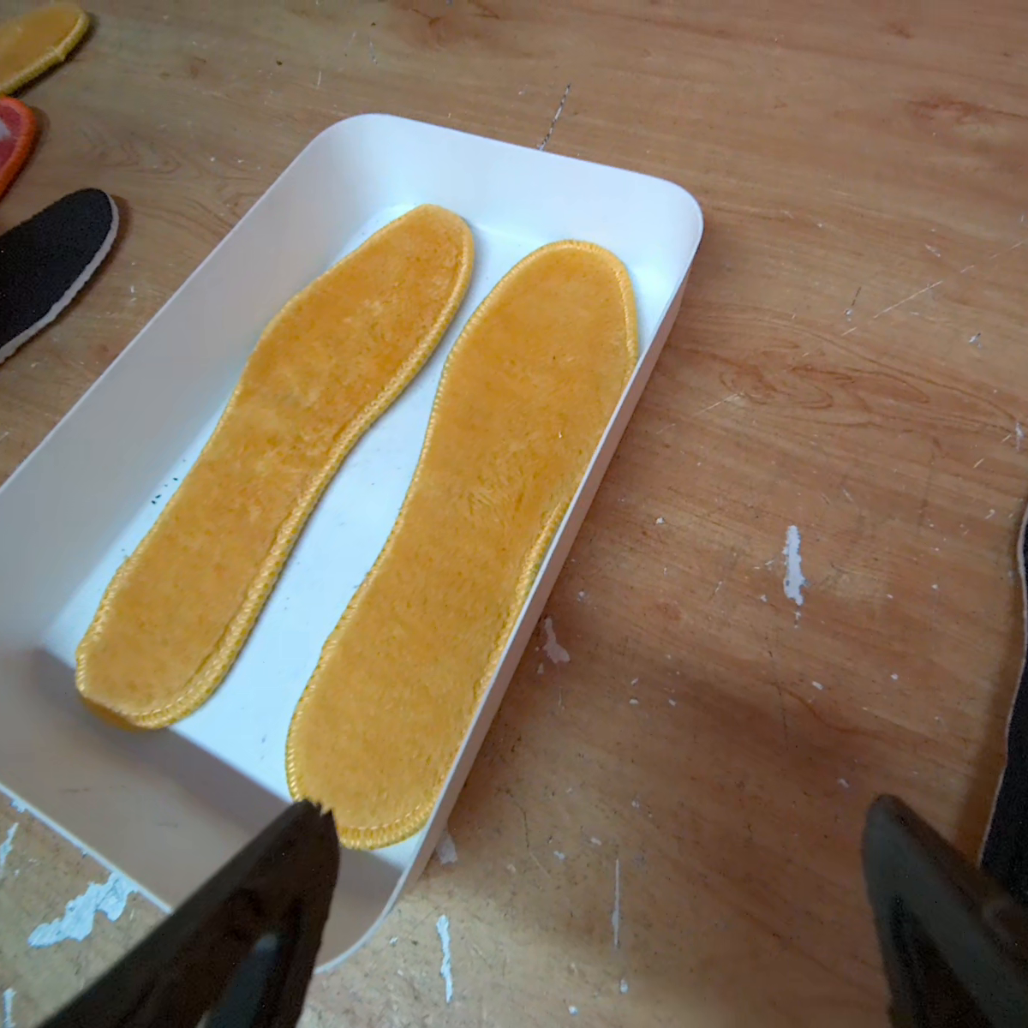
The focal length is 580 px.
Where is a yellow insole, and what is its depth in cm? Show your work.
Location: (345, 344)
Edge pixels: (110, 712), (435, 206)
Size in pixels = sqrt((435 - 110)^2 + (712 - 206)^2) = 601 px
True size ≈ 23.5 cm
Distance from the camera = focal length * true size / size in pixels = 580 * 23.5 / 601 = 22.7 cm
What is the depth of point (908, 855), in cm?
8.4
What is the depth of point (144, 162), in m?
0.342
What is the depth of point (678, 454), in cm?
23.0
